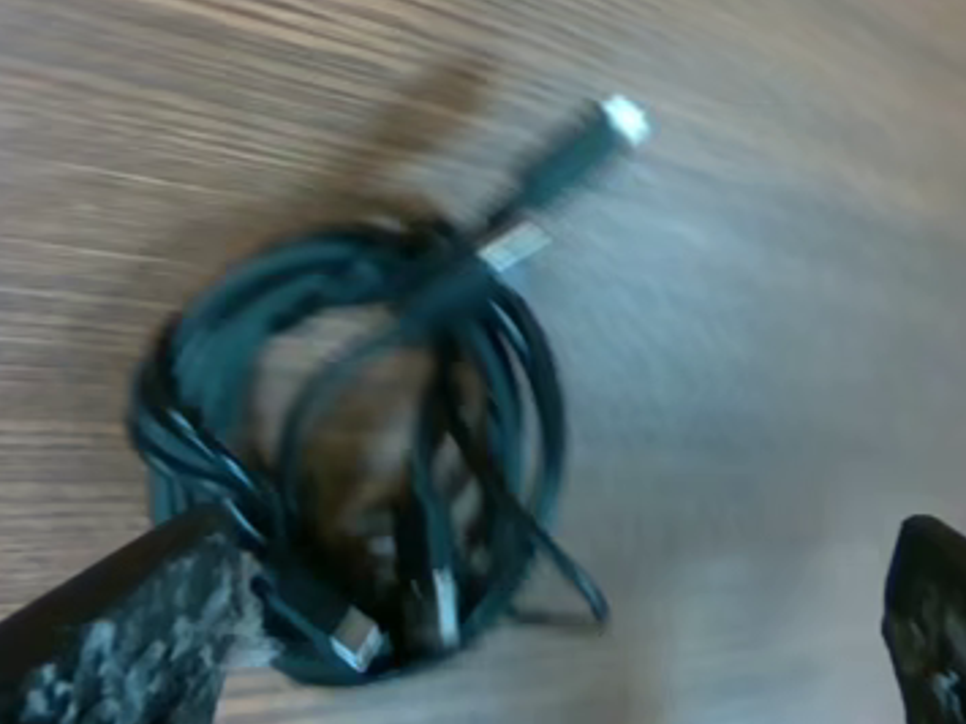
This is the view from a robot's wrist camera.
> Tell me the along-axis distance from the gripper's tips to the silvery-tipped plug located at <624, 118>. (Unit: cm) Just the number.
11.4
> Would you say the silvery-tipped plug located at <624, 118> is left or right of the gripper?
right
